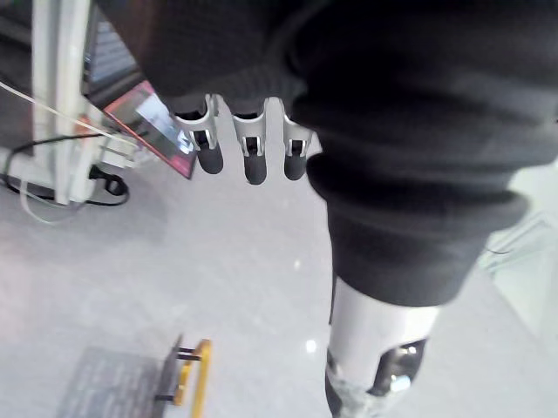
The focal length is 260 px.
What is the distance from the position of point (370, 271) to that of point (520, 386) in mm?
1127

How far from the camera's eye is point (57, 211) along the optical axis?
53.0 cm

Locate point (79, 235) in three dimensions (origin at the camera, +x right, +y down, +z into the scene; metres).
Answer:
(-0.409, 0.033, 0.521)

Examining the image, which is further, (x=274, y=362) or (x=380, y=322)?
(x=274, y=362)

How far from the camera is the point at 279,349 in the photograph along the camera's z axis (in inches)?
22.49

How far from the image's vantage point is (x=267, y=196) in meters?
0.942

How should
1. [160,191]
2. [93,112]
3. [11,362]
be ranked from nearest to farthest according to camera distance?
[11,362]
[93,112]
[160,191]

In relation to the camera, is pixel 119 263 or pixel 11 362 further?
pixel 119 263

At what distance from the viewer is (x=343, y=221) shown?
64 mm

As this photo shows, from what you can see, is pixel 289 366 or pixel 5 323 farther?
pixel 289 366

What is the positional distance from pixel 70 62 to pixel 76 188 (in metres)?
0.261

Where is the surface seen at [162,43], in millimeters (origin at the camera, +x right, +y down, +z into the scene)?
(-31, -44, 65)

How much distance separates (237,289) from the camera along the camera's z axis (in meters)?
0.625

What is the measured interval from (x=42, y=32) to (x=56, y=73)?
58 millimetres

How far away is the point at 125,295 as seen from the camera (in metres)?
0.488

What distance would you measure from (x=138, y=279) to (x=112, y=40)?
437 millimetres

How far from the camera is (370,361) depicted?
65 mm

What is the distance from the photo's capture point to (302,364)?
57.2 centimetres

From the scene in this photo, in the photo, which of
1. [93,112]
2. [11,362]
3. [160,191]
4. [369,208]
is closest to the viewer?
[369,208]

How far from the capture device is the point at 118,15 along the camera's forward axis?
0.066 metres

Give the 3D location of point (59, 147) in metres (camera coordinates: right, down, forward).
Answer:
(-0.434, -0.137, 0.501)

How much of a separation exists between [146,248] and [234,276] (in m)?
0.209

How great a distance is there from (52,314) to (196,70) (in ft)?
1.700
